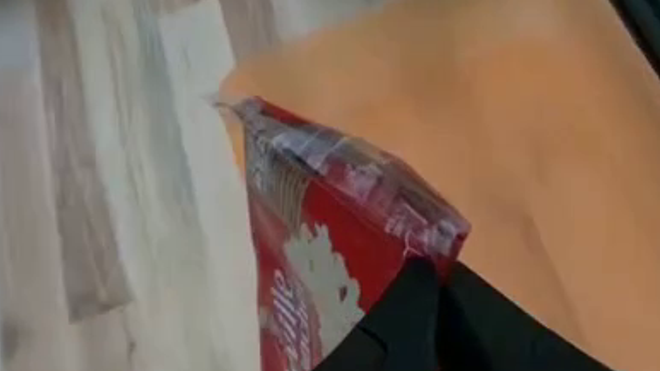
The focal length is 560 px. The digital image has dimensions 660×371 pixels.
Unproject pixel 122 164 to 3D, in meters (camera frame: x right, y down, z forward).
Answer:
(-0.127, -0.013, 0.357)

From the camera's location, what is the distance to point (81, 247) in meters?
0.345

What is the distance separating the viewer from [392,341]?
71 mm

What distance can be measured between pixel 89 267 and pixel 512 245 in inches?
9.47

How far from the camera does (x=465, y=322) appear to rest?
0.077m

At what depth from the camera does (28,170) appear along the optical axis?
0.373 meters

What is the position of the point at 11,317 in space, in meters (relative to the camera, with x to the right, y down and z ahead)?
(-0.184, 0.076, 0.341)

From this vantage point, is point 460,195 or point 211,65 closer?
point 460,195

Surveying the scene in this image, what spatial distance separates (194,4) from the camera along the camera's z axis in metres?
0.386

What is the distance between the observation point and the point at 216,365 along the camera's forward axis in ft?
0.985

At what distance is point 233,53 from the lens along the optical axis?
14.33 inches

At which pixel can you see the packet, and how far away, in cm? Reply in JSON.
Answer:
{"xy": [315, 288], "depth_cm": 14.3}

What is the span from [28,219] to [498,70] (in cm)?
29.8

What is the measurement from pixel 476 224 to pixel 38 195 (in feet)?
0.882

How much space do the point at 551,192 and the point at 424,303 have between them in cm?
22.6

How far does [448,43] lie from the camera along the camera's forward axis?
0.325 metres

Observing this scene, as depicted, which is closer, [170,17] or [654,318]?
[654,318]

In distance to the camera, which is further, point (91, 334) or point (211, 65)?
point (211, 65)
